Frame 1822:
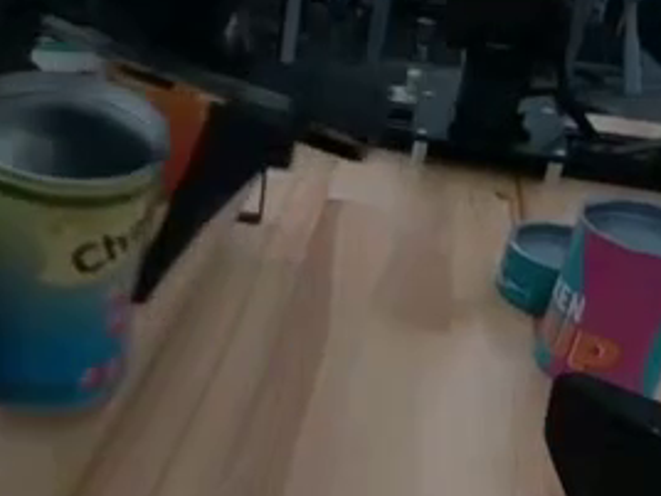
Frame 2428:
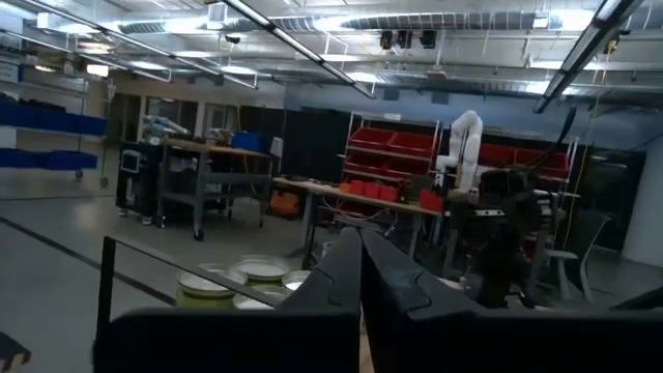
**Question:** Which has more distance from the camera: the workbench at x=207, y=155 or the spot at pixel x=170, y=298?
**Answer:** The workbench at x=207, y=155, by depth.

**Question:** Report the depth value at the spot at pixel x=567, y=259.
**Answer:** 2.465 m from the camera.

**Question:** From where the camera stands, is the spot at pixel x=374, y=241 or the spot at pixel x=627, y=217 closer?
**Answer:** That would be the spot at pixel x=374, y=241.

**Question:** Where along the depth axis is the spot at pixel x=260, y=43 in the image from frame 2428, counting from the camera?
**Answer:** Estimated at 4.660 m.

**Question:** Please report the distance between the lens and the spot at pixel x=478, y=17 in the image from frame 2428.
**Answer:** It's about 3.021 m away.

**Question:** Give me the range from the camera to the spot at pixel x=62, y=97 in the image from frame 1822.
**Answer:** It's roughly 0.246 m from the lens.

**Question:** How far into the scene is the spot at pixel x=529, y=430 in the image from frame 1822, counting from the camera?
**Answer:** Roughly 0.391 m from the viewpoint.

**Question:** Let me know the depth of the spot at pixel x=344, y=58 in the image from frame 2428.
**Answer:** Approximately 4.477 m.

